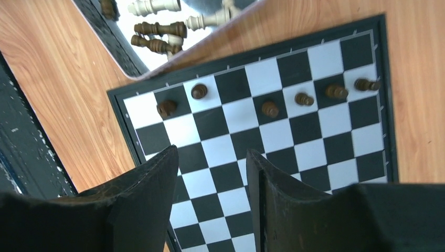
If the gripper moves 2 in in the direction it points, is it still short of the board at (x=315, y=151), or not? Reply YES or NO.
YES.
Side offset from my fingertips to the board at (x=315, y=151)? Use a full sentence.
The lateral shift required before the jaws line up with the board at (x=315, y=151) is 4.8 in to the right.
